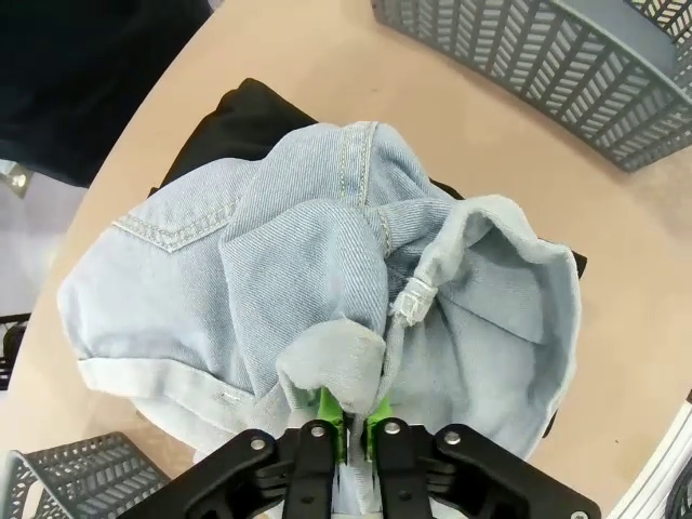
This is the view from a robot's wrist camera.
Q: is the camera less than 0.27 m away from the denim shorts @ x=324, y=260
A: yes
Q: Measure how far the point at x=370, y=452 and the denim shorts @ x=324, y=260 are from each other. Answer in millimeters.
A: That's roughly 67 mm.
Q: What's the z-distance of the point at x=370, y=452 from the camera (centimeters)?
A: Maybe 10.7 cm.
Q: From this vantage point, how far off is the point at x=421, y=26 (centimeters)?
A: I'd say 27.9 cm.
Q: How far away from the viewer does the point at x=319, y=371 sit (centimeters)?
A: About 11.9 cm from the camera.
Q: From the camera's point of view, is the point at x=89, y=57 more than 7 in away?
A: yes
